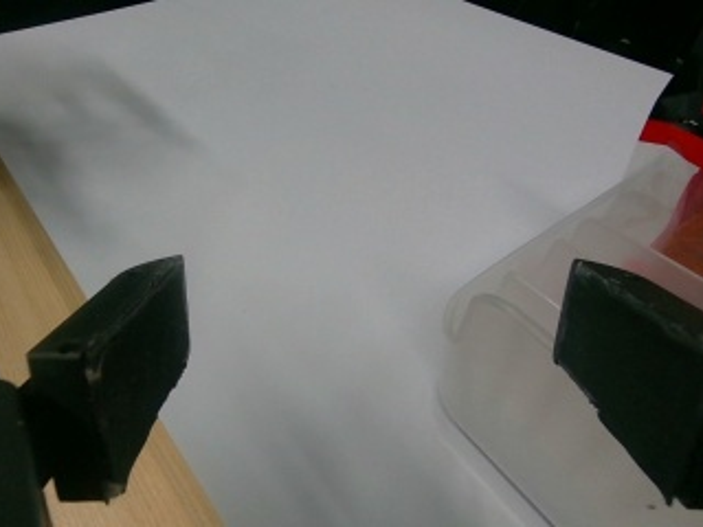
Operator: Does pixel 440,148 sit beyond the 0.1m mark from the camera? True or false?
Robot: True
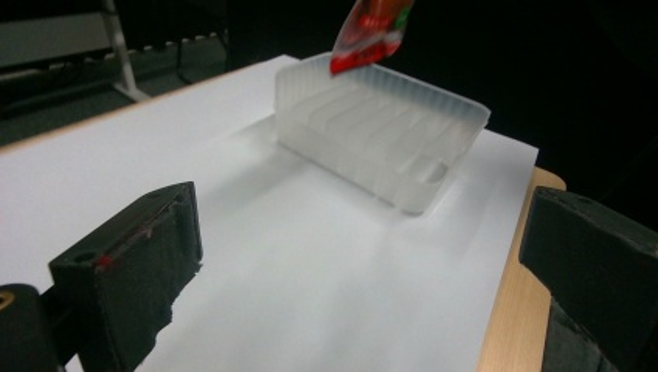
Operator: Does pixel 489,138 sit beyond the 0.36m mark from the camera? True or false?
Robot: True
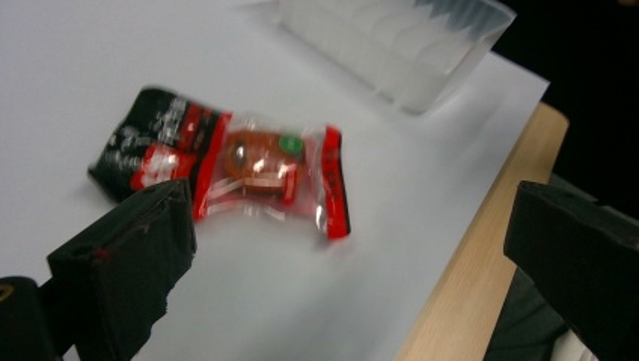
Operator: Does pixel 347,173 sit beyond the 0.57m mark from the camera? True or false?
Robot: False
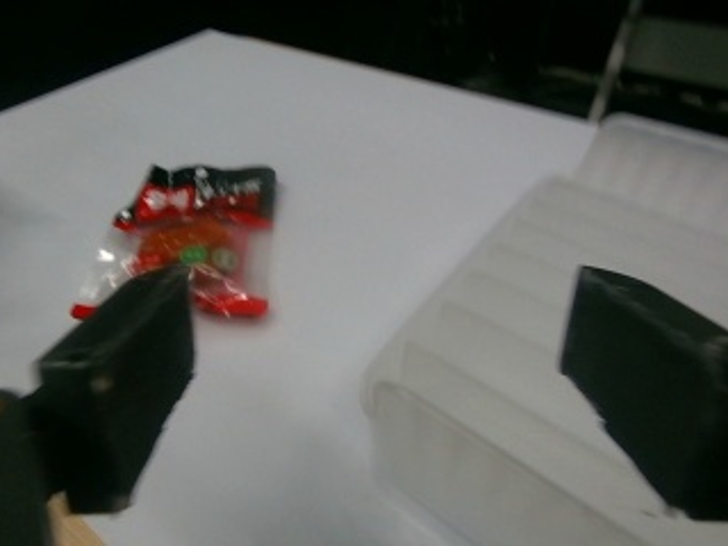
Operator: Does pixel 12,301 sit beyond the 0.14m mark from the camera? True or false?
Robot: True
